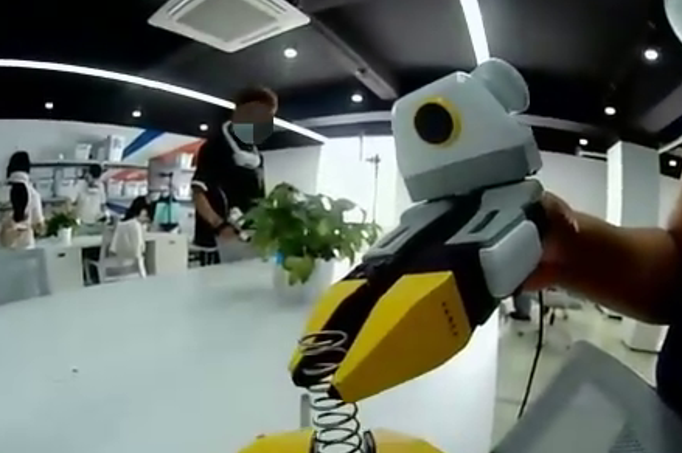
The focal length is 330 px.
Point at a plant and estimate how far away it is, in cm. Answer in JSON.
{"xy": [299, 227], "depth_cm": 85.4}
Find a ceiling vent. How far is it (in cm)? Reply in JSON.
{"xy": [229, 13], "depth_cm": 174.3}
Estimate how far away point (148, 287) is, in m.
0.966
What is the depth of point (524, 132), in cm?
14.2
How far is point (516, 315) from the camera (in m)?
3.699
